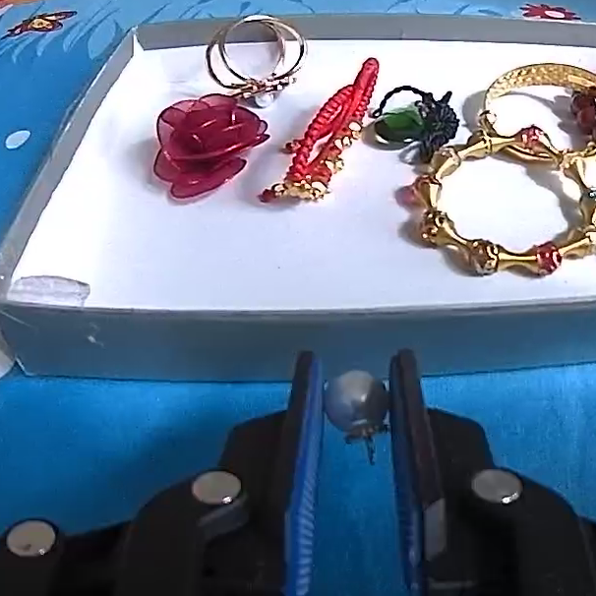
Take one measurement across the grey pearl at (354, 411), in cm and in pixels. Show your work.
True span ~ 1.4 cm
Endpoints: (344, 437), (370, 373)
Span in pixels = sqrt((370 - 344)**2 + (437 - 373)**2) = 69 px
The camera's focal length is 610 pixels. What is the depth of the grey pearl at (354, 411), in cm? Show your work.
Depth = focal length * true span / span in pixels = 610 * 1.4 / 69 = 12.4 cm
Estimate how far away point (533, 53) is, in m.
0.272
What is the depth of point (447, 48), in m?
0.270
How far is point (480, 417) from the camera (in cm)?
15.0
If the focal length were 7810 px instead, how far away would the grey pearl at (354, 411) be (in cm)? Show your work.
Depth = focal length * true span / span in pixels = 7810 * 1.4 / 69 = 158.5 cm
